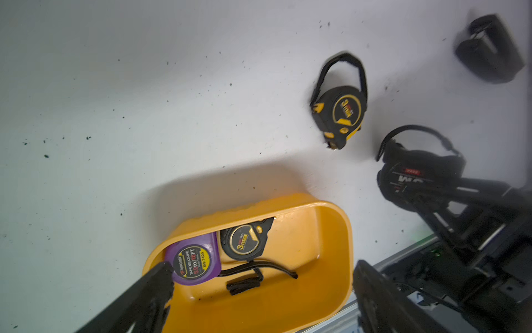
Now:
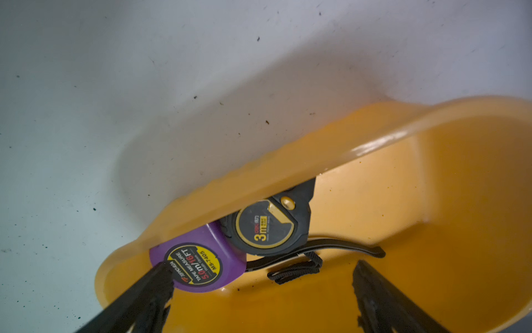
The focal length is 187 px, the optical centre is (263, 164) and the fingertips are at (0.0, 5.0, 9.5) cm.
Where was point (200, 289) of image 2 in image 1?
[188, 282]
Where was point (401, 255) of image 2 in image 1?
[305, 278]
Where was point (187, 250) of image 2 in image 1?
[194, 250]
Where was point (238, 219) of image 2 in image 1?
[233, 234]
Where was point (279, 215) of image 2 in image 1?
[253, 235]
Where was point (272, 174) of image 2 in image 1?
[259, 213]
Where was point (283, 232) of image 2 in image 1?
[252, 246]
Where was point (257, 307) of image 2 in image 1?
[212, 313]
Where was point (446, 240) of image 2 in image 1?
[325, 268]
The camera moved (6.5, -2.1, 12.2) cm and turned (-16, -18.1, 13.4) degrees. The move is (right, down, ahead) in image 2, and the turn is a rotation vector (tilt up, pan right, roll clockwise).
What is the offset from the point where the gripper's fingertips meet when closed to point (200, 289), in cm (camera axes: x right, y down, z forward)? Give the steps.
In image 1: (188, 282)
Lens distortion: small
Without the rotation = (188, 282) rotated by (16, 18.1, -13.4) degrees = (274, 220)
Shift in x = 274 - 200 = 74 px
Pixels from centre = 274 - 263 = 11 px
Depth = (focal length · move right - pixels from centre · move ahead) / shift = (187 · 6.5 - 11 · 12.2) / 74 = (1215.5 - 134.2) / 74 = 1081.3 / 74 = 14.6 cm
Right of the camera ≈ -5.0 cm
Down from the camera ≈ 9.1 cm
Offset = (right, down, depth) - fingertips = (-5.0, 9.1, 14.6) - (0.0, 5.0, 9.5) = (-5.0, 4.1, 5.1) cm
Is that point where the fingertips would close? no
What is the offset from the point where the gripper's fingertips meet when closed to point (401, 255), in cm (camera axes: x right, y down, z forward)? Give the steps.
In image 1: (305, 278)
Lens distortion: small, but non-square pixels can throw off triangulation
Depth ≈ 16.8 cm
Right of the camera ≈ 12.5 cm
Down from the camera ≈ 7.7 cm
Offset = (right, down, depth) - fingertips = (12.5, 7.7, 16.8) - (0.0, 5.0, 9.5) = (12.5, 2.7, 7.3) cm
Is that point where the fingertips would close? no
